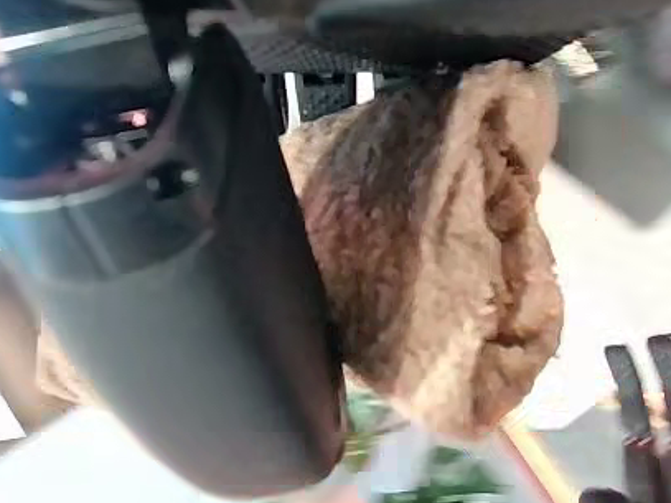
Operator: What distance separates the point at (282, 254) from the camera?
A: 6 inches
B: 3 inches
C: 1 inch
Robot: B
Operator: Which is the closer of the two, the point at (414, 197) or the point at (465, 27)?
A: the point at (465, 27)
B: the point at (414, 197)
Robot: A
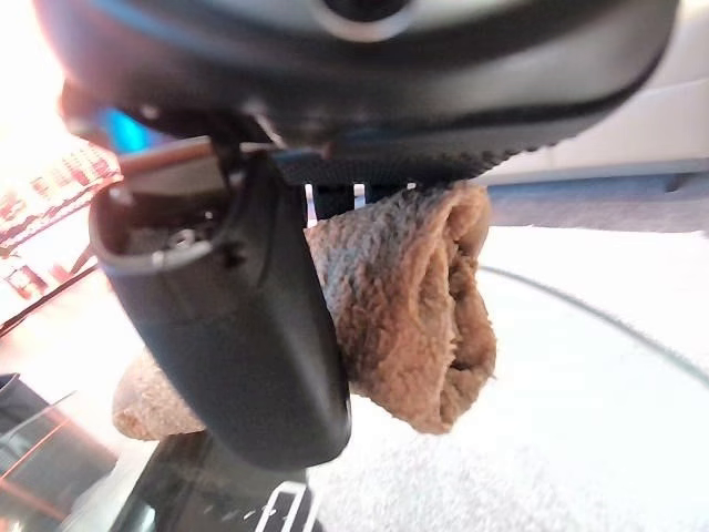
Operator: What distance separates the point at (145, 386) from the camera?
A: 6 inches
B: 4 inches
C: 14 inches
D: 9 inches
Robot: A
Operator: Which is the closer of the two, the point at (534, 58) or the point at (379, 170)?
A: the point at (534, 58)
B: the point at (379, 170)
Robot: A
